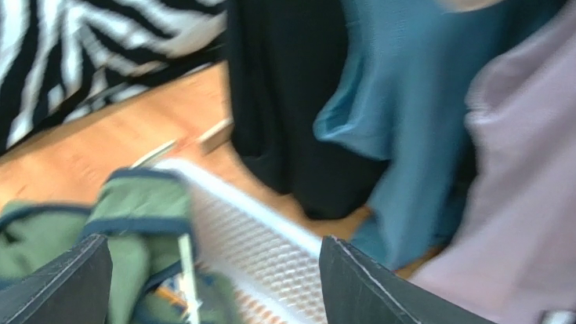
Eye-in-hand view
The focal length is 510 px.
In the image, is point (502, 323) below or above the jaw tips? below
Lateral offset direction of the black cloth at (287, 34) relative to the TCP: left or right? right
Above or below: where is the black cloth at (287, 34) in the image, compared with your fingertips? above
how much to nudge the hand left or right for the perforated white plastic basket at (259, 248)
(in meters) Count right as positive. 0.044
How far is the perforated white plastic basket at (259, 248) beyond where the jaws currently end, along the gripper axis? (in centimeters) 20.3
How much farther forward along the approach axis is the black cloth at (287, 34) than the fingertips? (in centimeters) 21.2
